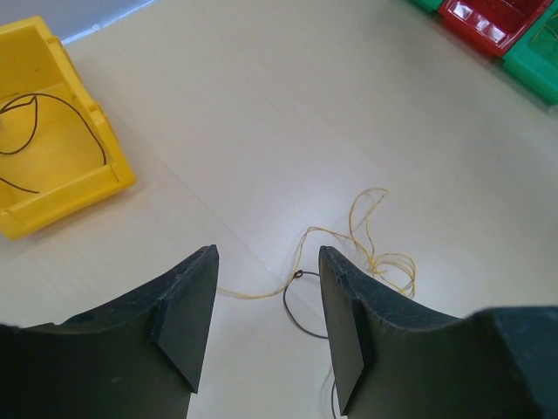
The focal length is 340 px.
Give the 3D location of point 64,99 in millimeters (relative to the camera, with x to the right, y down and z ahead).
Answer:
(-244, -129, 380)

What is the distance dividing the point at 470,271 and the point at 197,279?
0.373m

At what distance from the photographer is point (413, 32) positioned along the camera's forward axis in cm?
52.3

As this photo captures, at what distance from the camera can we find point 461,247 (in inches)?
15.73

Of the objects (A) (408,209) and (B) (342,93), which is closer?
(A) (408,209)

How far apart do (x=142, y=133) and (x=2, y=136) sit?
0.455ft

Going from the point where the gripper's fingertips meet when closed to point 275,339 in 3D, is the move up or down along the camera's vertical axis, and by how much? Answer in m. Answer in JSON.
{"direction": "down", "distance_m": 0.104}

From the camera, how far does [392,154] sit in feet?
1.414

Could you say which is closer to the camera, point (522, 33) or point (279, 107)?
point (279, 107)

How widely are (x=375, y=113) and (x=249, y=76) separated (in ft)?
0.563

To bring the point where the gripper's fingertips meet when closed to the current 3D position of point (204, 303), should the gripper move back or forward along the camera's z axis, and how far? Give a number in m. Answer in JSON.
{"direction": "back", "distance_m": 0.028}

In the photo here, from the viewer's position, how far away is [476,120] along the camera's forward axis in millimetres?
478

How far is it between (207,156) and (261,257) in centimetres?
13.0

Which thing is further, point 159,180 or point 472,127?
point 472,127

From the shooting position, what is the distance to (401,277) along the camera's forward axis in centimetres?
37.3

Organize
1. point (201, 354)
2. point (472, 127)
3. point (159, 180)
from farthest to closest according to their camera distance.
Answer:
point (472, 127) → point (159, 180) → point (201, 354)

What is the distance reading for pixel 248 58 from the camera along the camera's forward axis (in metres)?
0.449

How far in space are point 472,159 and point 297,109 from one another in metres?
0.243

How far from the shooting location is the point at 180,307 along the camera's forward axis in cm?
9.3

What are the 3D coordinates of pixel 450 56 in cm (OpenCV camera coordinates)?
(25.9, -24.2, 51.8)

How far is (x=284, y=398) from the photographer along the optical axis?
0.310 m

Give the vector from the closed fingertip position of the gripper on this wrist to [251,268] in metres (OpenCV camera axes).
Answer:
(-0.025, 0.039, 0.200)

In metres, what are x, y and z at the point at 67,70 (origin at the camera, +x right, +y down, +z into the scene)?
(-0.197, -0.133, 0.311)

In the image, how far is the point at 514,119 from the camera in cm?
49.1

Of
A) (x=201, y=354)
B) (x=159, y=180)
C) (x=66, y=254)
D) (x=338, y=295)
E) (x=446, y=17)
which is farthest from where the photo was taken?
(x=446, y=17)

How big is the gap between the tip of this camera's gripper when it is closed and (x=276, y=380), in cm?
21.5

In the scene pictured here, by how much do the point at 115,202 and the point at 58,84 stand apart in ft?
0.531
